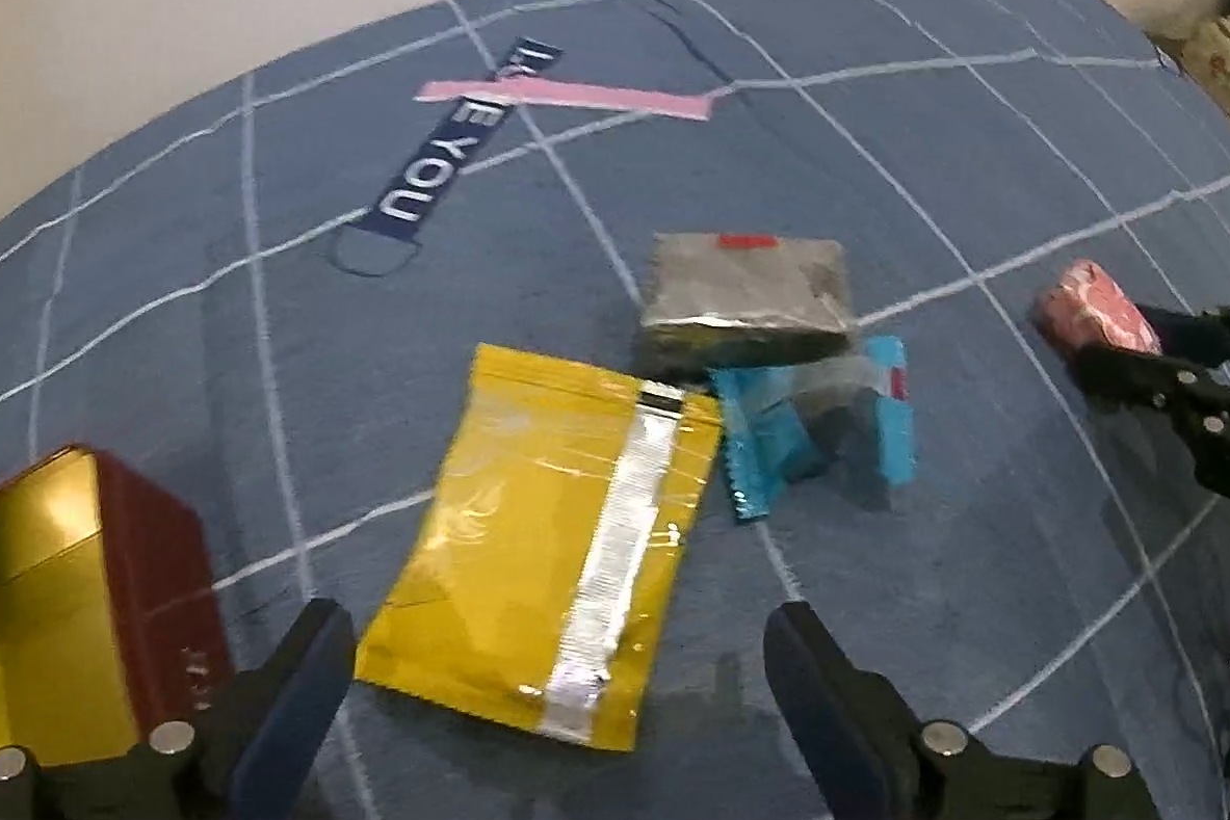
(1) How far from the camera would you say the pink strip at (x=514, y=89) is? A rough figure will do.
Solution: 260 millimeters
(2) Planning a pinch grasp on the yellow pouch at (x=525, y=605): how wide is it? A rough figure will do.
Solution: 63 millimeters
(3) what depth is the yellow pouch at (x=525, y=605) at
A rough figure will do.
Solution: 146 millimeters
